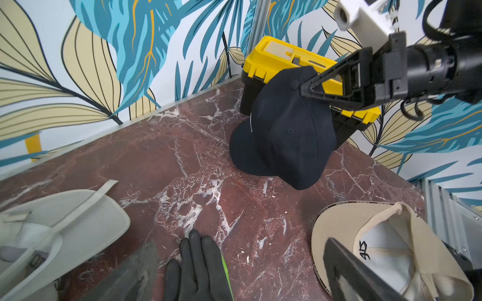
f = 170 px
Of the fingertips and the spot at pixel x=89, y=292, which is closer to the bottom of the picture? the spot at pixel x=89, y=292
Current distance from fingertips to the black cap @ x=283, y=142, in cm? 18.8
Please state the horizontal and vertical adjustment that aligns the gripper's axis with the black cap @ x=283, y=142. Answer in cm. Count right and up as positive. 6.6, -2.0
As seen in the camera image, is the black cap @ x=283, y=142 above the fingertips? yes
